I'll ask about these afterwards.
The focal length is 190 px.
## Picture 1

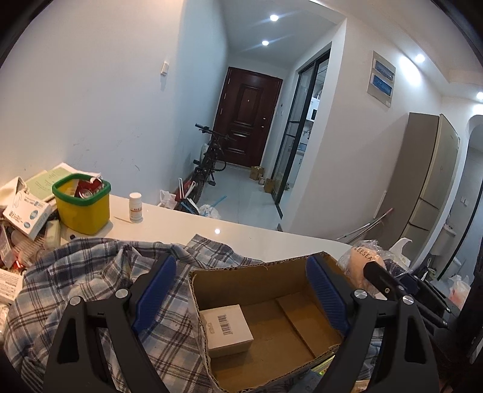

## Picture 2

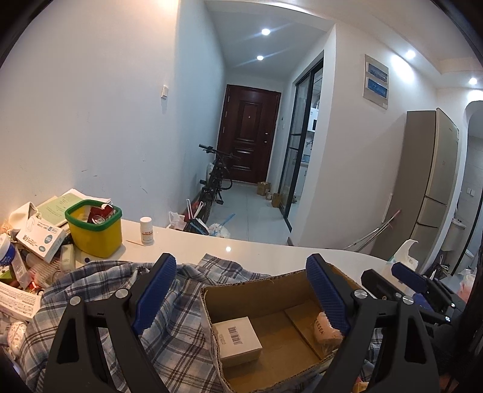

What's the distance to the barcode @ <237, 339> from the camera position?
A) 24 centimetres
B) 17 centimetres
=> B
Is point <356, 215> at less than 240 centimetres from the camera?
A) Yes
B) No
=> A
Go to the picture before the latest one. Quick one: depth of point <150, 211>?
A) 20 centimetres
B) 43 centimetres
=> B
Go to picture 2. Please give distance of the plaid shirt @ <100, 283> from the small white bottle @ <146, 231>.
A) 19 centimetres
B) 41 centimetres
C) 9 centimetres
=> A
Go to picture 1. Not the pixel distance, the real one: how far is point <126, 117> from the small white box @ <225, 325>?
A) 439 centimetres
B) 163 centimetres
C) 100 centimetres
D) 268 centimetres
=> C
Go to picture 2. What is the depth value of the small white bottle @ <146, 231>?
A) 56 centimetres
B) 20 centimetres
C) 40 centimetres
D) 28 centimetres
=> C
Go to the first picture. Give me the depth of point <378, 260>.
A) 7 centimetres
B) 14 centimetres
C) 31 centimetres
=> B
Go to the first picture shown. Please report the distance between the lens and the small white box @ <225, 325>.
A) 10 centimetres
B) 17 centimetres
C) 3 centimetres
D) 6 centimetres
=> B
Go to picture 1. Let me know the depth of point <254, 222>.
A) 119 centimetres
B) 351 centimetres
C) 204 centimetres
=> C
